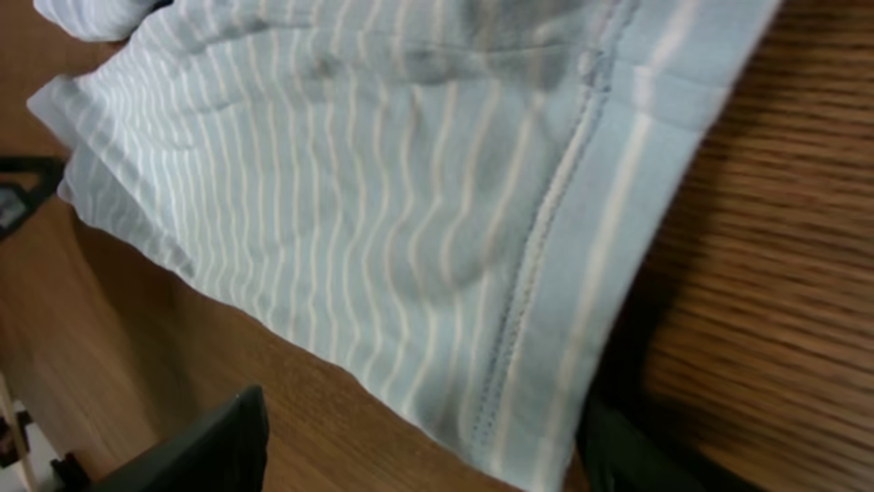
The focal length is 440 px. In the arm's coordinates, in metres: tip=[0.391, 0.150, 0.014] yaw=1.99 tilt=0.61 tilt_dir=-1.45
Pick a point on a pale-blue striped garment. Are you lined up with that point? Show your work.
Pale-blue striped garment: pixel (389, 164)
Where the gripper would land if it went straight down: (472, 371)
Error right in the image ≈ -0.030 m
Error up in the image ≈ 0.048 m
Image right, in the arm's axes = (cos(yaw), sin(yaw)) = (cos(1.99), sin(1.99)) = (-0.407, 0.913)
Image up, in the arm's axes = (-sin(yaw), cos(yaw)) = (-0.913, -0.407)
Move = error right × image right + error up × image up = -0.030 × (-0.407, 0.913) + 0.048 × (-0.913, -0.407) = (-0.032, -0.047) m
Target = tip + move = (0.391, 0.150) + (-0.032, -0.047) = (0.359, 0.103) m
Distance to move = √((-0.032)² + (-0.047)²) = 0.057 m
Lined up (within 0.02 m)? 0.057 ≥ 0.02, so no
